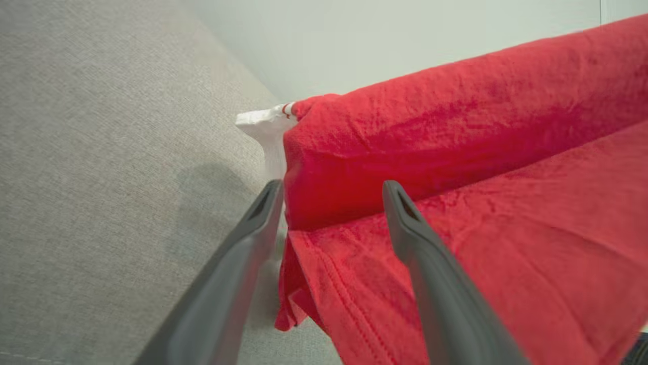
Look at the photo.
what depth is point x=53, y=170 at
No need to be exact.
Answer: Around 6 in.
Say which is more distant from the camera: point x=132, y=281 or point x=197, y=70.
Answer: That's point x=197, y=70.
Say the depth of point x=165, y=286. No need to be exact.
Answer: Close to 8 in.
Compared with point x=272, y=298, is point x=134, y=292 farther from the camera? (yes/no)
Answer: no
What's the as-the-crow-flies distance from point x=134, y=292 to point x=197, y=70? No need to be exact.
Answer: Around 10 in, point to point.
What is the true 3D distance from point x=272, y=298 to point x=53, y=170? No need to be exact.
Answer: Just about 9 in.
